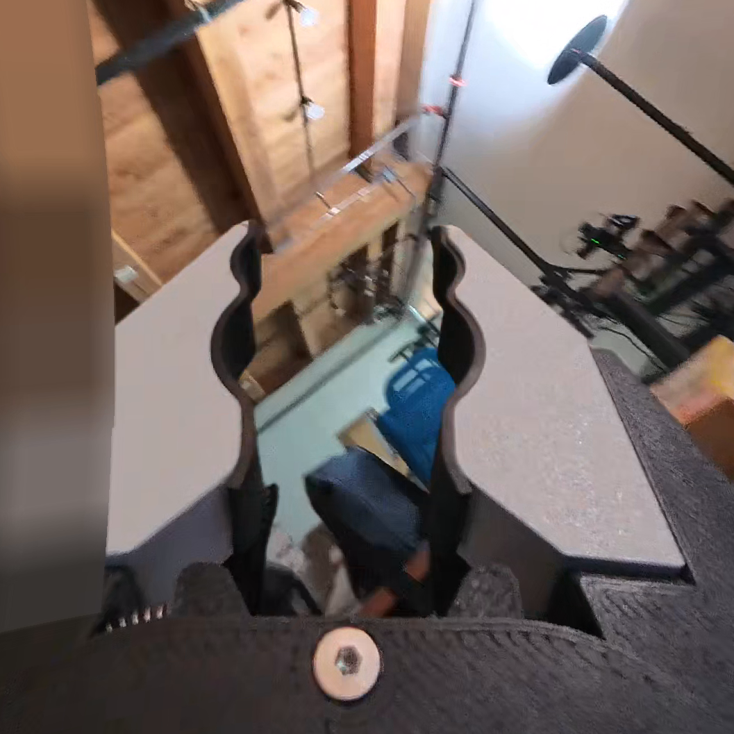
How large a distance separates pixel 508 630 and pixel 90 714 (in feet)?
0.123

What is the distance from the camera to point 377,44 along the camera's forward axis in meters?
3.646

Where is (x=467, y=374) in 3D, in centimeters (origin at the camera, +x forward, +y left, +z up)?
(9.3, -1.6, 0.0)

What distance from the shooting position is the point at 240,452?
0.077m

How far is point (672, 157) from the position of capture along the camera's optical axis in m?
3.093

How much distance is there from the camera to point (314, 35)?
359.3 cm

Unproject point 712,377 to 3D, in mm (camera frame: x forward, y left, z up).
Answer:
(479, -283, -1)

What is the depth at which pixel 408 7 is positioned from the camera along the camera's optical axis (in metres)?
3.787

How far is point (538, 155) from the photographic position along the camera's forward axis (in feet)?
12.905

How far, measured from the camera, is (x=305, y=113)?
167.62 inches

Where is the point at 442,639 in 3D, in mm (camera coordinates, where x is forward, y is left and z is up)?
(58, -7, -25)

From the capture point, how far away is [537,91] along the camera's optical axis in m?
3.509

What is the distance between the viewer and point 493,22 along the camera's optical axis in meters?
3.396
